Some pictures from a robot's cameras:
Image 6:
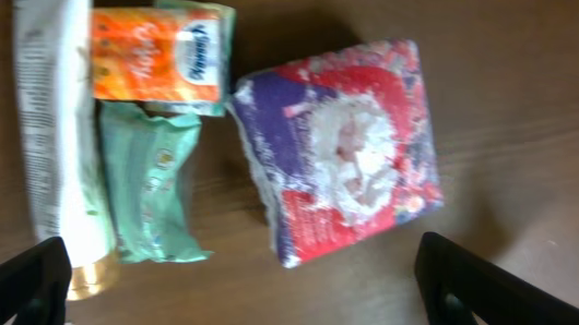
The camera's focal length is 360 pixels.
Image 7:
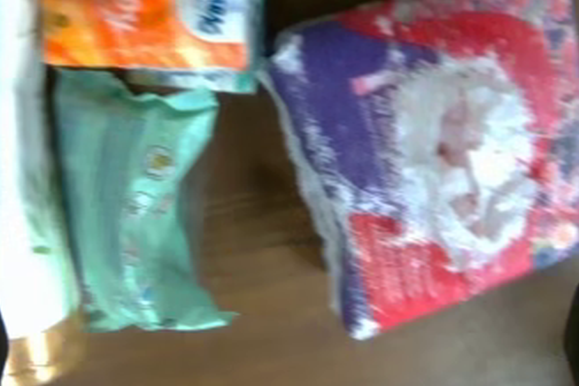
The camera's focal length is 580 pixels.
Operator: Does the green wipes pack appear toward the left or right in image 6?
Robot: left
